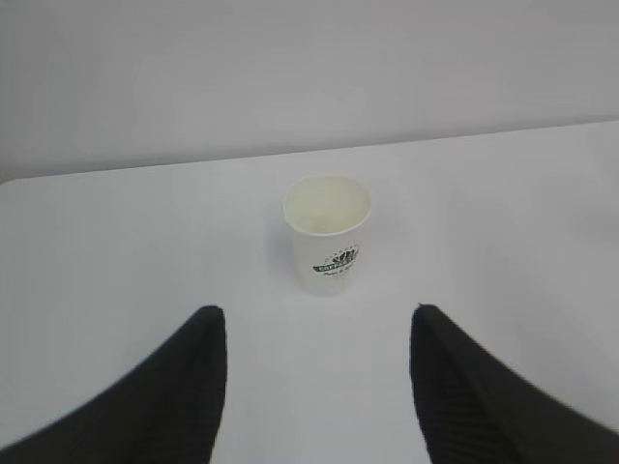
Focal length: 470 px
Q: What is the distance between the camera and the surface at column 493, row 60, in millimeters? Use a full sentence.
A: The surface at column 493, row 60 sits 669 millimeters from the camera.
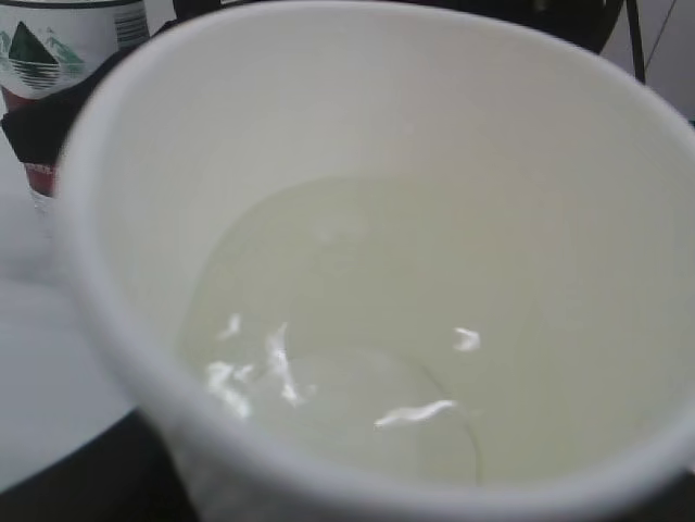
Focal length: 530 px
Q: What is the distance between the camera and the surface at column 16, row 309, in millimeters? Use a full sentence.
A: The surface at column 16, row 309 sits 263 millimeters from the camera.
